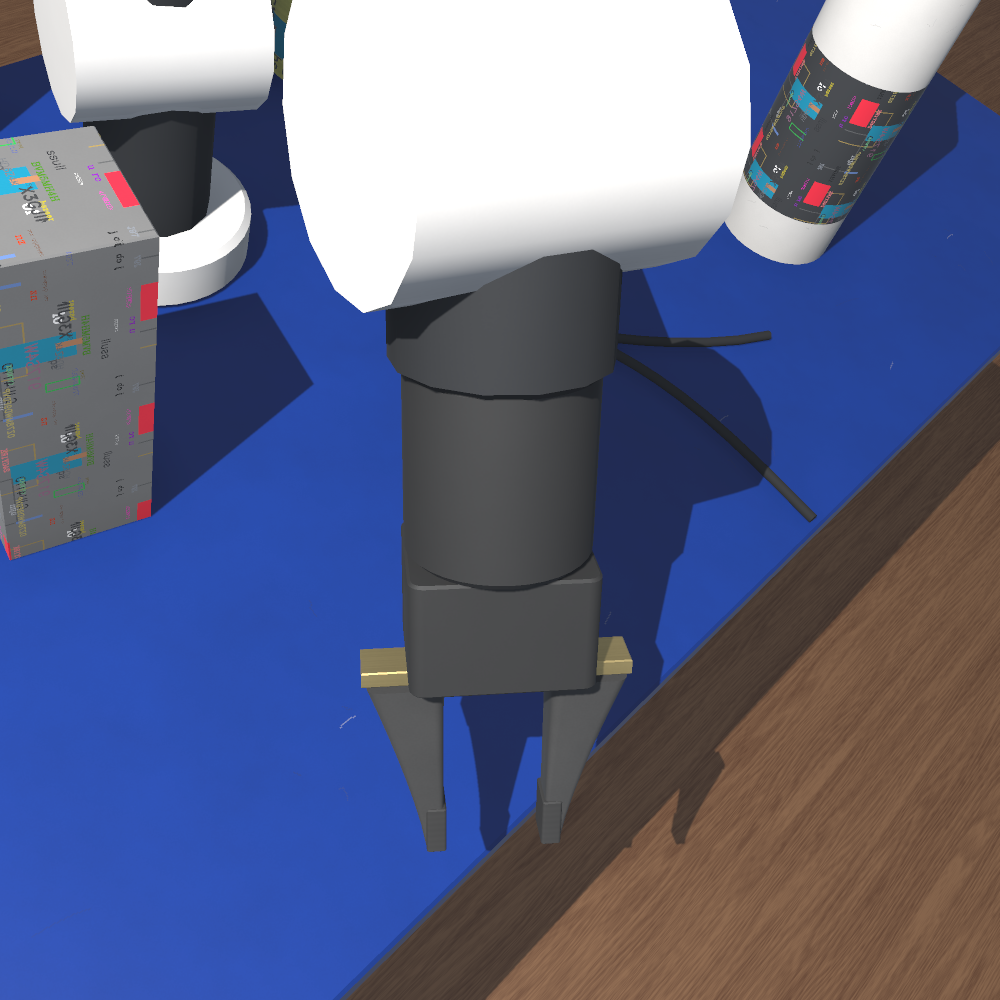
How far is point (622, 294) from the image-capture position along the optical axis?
0.829m

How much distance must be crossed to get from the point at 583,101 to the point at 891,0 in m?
0.531

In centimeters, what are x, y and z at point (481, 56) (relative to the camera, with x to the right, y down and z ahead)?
(-0.4, -10.8, 28.6)

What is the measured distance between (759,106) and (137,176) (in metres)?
0.579

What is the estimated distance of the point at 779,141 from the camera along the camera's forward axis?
836 mm

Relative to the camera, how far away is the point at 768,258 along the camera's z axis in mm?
895

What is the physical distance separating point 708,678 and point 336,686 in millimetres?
1230

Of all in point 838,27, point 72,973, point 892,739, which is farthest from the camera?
point 892,739

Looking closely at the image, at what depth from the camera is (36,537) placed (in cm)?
58.8

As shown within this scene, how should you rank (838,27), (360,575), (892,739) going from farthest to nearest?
1. (892,739)
2. (838,27)
3. (360,575)

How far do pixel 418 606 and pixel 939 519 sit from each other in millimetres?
1872

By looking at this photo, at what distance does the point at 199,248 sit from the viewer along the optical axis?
70.3cm

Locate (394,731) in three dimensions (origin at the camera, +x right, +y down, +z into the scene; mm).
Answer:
(-37, 82, 415)

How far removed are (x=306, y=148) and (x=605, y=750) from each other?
54.45 inches

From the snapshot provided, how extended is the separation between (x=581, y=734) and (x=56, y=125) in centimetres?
58.8

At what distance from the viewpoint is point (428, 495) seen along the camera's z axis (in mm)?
366

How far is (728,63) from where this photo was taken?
318 millimetres

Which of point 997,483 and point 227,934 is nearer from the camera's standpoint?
point 227,934

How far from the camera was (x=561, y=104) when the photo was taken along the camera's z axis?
0.972 ft

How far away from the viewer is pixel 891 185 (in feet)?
3.274

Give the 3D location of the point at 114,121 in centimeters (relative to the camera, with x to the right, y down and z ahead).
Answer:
(-20.8, -20.4, 63.6)

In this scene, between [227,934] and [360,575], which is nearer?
[227,934]

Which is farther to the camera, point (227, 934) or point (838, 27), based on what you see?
point (838, 27)
